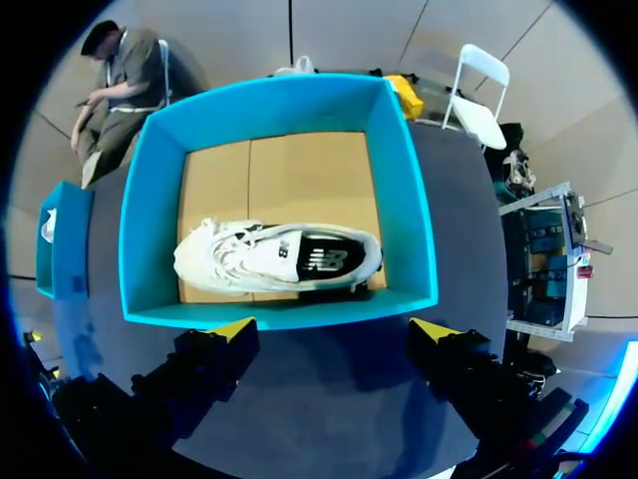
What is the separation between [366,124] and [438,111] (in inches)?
63.50

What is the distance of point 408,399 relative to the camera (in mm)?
306

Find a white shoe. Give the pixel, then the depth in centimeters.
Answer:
[279,258], 20.7 centimeters

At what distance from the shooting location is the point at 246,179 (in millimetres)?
321

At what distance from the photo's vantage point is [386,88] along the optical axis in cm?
22.2

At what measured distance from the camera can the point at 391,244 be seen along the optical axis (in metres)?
0.30

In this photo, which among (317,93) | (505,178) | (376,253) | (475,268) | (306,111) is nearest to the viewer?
(376,253)

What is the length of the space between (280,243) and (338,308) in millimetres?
91

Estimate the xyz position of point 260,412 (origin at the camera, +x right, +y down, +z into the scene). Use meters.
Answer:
(-0.133, 0.308, 0.278)

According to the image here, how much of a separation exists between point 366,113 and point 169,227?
1.255ft

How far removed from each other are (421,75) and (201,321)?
6.896ft

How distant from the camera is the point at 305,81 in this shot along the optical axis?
217mm

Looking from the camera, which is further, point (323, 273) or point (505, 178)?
point (505, 178)

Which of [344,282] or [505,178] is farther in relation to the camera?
[505,178]

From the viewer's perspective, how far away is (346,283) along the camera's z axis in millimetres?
224

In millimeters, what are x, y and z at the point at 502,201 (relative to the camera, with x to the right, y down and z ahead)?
(1377, -359, 1264)

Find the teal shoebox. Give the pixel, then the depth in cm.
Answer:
(412, 216), 22.6 cm

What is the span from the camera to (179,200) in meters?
0.30

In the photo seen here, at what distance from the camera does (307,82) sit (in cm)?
21.9
